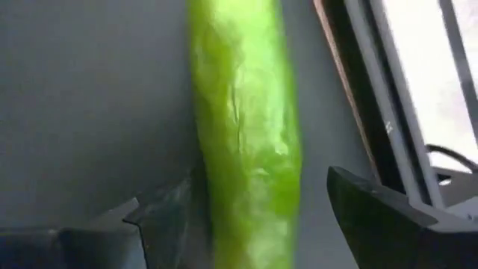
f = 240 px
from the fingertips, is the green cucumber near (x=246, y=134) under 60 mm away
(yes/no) Yes.
